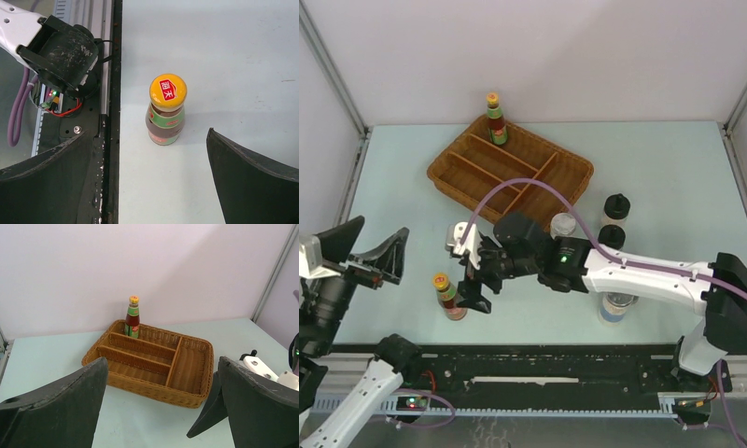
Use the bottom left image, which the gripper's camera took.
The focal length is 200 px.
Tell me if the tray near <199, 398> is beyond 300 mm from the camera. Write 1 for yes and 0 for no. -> 1
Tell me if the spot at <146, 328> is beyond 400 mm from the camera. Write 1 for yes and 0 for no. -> 1
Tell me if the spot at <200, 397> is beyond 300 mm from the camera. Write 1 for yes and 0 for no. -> 1
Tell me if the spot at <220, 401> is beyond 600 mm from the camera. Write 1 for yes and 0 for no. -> 0
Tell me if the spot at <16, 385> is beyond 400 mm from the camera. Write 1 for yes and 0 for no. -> 1
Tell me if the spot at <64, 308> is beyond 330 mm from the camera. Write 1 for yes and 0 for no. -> 1
